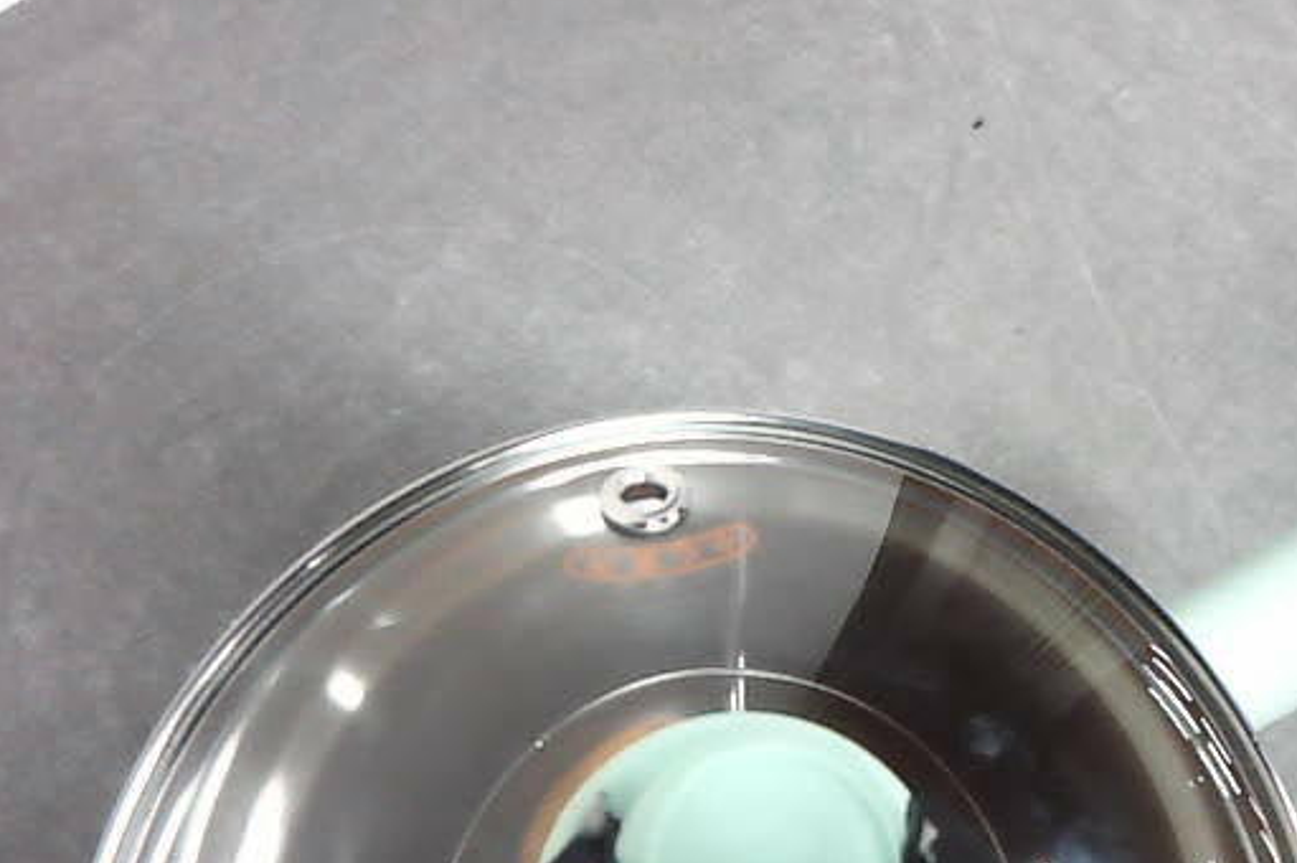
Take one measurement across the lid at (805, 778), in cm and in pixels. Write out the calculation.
Physical size: about 15.5 cm
Edges: (127, 794), (1264, 768)
Apparent size = sqrt((1264 - 127)^2 + (794 - 768)^2) = 1137 px
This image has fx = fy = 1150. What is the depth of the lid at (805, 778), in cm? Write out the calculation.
Distance from the camera = focal length * physical size / apparent size = 1150 * 15.5 / 1137 = 15.7 cm
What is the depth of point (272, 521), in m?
0.334
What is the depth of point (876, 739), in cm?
18.0
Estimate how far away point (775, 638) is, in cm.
18.8
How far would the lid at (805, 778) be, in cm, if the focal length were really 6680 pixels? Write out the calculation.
Distance from the camera = focal length * physical size / apparent size = 6680 * 15.5 / 1137 = 91.1 cm
